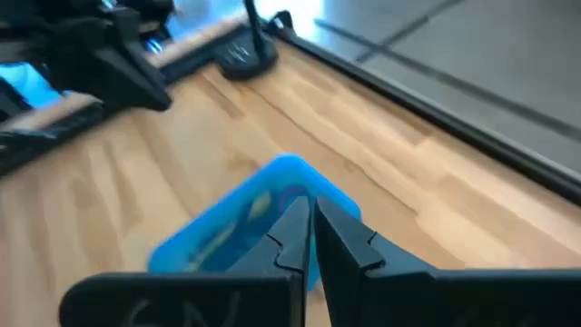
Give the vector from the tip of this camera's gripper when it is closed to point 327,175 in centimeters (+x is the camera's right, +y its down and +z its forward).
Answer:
(4.2, 0.0, 29.9)

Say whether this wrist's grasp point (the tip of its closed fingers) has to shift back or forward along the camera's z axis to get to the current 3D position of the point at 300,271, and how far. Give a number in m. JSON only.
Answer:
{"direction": "back", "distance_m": 0.049}

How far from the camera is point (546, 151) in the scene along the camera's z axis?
1.323 m

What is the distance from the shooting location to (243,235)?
1.207 ft

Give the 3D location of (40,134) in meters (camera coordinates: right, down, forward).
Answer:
(-0.458, -0.050, 0.540)

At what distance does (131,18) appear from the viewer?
0.236 m

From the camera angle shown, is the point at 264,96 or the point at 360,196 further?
the point at 264,96

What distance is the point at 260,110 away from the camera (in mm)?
521

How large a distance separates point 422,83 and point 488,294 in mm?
1953

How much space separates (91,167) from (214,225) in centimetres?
28.7

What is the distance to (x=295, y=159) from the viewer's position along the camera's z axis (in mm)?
389

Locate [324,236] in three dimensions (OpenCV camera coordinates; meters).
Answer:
(0.011, 0.022, 0.089)

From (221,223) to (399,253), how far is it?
1.092 ft

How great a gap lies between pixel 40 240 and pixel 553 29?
2645 mm

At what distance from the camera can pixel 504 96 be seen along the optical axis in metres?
1.574

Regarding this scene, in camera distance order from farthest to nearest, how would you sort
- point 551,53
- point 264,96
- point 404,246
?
point 551,53, point 264,96, point 404,246

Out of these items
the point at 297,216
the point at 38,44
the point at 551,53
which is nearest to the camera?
the point at 297,216

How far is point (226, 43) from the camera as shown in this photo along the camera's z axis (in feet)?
2.139

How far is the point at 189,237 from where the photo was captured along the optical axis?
1.193 feet

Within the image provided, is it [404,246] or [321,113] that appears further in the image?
[321,113]

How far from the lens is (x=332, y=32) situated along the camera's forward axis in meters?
2.317

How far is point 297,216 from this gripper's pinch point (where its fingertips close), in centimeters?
2.4

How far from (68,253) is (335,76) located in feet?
1.635

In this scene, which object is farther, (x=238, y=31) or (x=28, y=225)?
(x=238, y=31)

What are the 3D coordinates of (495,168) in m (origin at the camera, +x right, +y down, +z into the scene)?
(0.259, 0.008, 0.369)

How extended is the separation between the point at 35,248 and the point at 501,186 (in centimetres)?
62.3

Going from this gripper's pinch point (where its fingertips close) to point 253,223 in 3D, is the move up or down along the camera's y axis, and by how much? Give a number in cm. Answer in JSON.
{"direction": "down", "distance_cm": 5.9}
